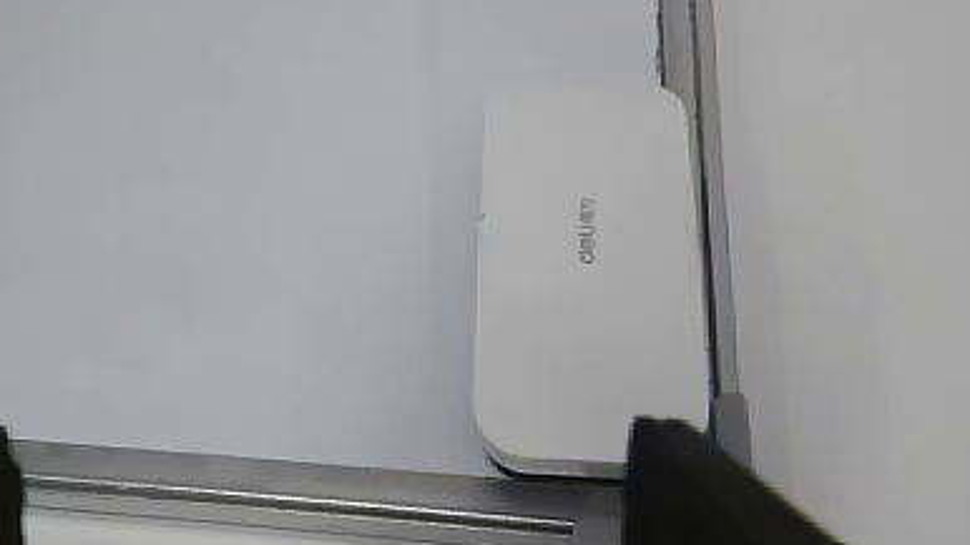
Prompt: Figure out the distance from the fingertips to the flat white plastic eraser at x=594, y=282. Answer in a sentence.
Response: From the fingertips, the distance to the flat white plastic eraser at x=594, y=282 comes to 23.9 centimeters.

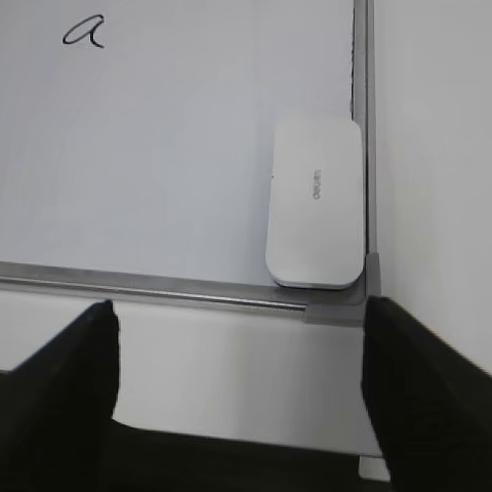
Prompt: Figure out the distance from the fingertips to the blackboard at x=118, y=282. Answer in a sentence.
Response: From the fingertips, the distance to the blackboard at x=118, y=282 comes to 24.7 centimeters.

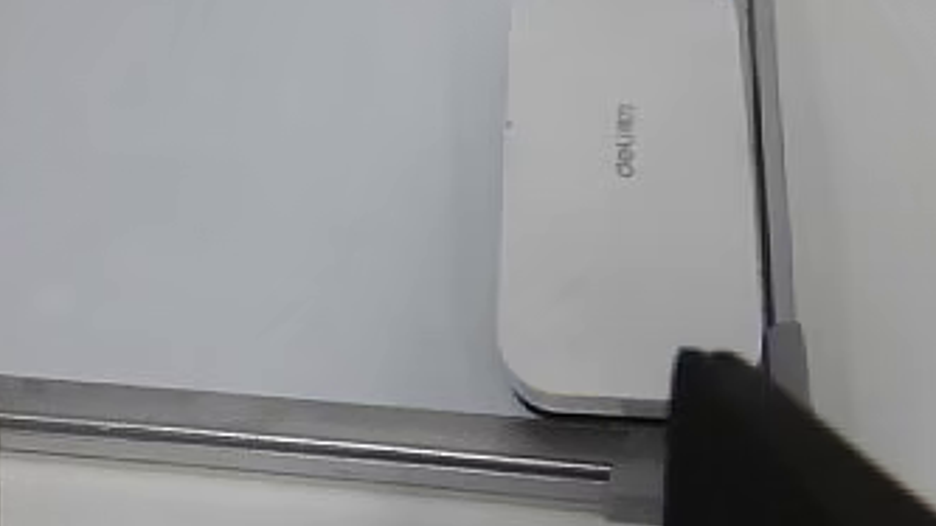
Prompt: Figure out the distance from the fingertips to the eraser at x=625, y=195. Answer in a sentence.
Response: From the fingertips, the distance to the eraser at x=625, y=195 comes to 23.9 centimeters.

